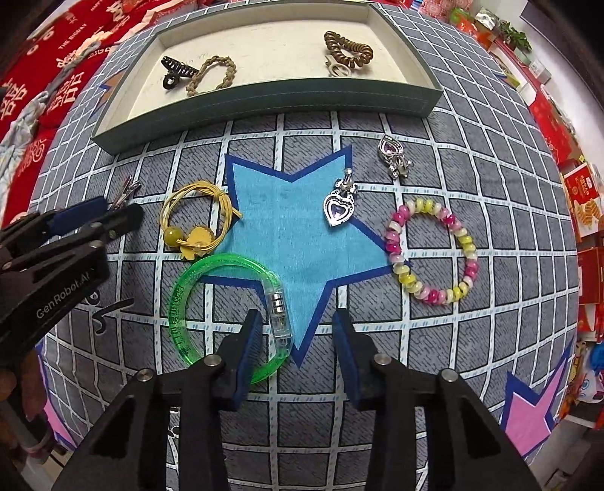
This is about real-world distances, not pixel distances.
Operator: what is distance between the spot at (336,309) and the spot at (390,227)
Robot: roughly 5.6 cm
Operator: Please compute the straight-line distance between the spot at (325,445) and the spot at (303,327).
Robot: roughly 8.3 cm
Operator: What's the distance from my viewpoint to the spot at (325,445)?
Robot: roughly 11.1 cm
